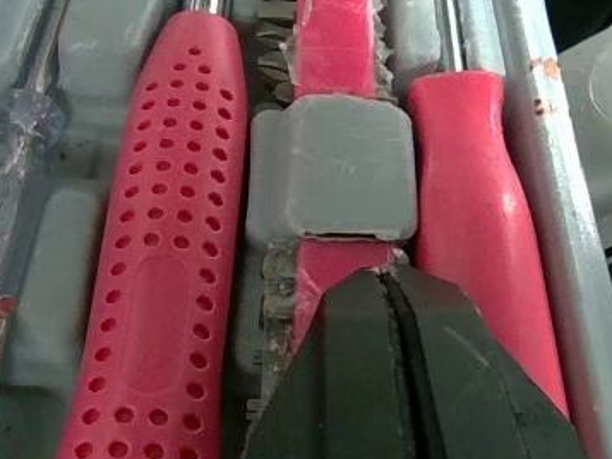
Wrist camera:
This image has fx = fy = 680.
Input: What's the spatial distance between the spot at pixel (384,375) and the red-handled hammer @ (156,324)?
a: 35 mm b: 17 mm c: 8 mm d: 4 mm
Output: a
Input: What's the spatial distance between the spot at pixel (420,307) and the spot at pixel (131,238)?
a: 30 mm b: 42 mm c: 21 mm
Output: b
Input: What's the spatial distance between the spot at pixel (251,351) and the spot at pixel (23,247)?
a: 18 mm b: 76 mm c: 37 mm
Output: c
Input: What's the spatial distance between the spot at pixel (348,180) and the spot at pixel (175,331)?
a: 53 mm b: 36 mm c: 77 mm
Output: b
